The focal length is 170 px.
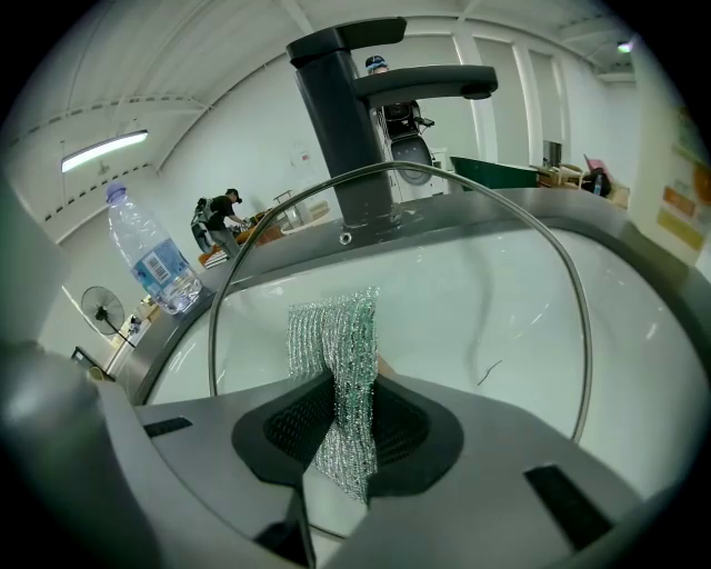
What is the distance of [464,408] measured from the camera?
53 millimetres

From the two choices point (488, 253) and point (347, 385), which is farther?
point (488, 253)

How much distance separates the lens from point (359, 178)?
0.12 metres

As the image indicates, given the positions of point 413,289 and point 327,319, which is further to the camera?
point 413,289

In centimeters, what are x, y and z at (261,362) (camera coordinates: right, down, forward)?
(-10.3, 8.5, 17.0)

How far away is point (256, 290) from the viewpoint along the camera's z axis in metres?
0.17

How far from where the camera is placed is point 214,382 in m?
0.13

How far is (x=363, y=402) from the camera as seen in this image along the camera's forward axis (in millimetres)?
92

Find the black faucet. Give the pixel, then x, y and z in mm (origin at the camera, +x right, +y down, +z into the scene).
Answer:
(350,135), at (-1, -117, 100)

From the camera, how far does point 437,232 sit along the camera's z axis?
119 millimetres

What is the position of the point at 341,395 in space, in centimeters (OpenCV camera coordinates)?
(-0.6, 6.7, 9.5)

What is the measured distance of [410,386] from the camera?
80 mm

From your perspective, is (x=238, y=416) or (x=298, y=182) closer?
(x=238, y=416)

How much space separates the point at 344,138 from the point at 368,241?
85 mm

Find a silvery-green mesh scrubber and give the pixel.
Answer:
(334, 335)

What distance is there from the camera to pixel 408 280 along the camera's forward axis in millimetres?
136

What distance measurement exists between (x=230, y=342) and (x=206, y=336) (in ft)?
0.10

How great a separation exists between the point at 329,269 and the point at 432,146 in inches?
108.64
